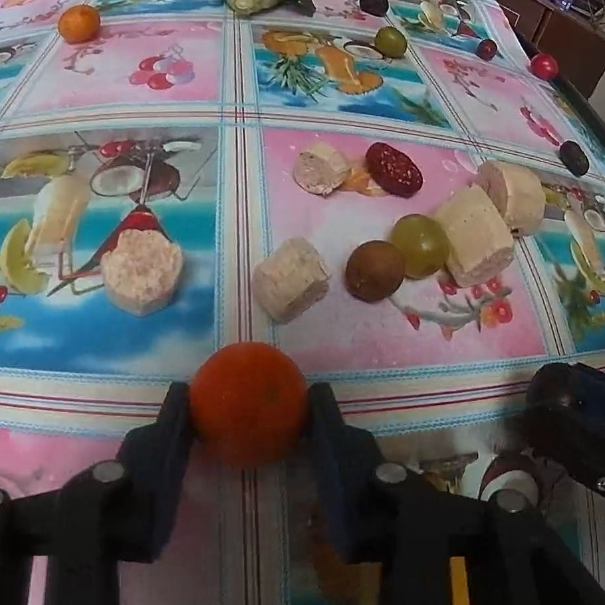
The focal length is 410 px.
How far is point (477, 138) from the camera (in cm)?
21.6
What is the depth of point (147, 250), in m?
0.137
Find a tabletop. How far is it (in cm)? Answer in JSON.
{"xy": [135, 98], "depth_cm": 20.5}
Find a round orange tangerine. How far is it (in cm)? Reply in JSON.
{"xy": [249, 402], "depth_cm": 10.2}
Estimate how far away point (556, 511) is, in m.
0.108
